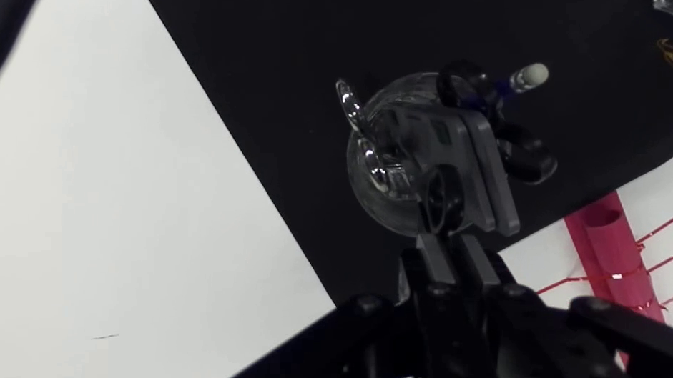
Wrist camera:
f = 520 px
Query: I'd like the distance from the camera to point (x=290, y=128). I need it in inches. Just the number.
Result: 14.7
Query: What's the distance from my viewpoint to point (x=1, y=121) (inches)? Just the number.
Result: 14.7
Query: Checking: how far is point (x=537, y=13) from my camera right now (inches)? Just the number.
Result: 14.2
Query: How much distance separates the camera from point (x=108, y=234) (inches)? Just the number.
Result: 15.4
